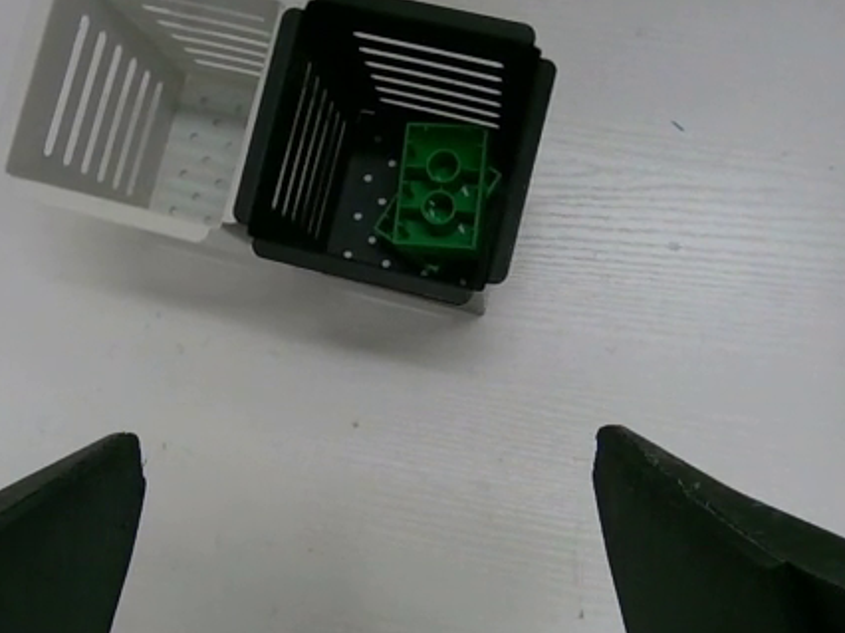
open gripper how much for the black bin? No need to be exact.
Around 8 centimetres across.
Depth to the black bin, please. No need to be exact.
Its depth is about 28 centimetres.
